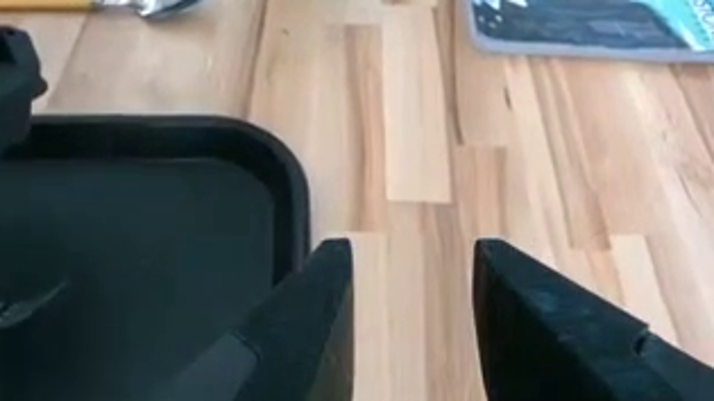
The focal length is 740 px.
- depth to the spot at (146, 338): 38.9 centimetres
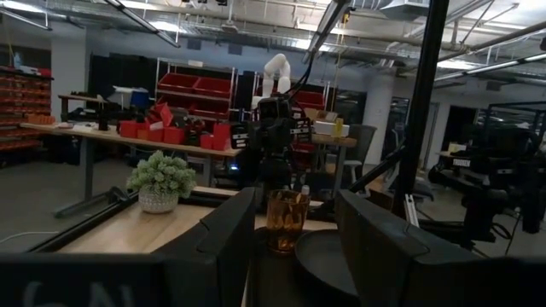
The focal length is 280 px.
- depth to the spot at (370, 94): 538.4 centimetres
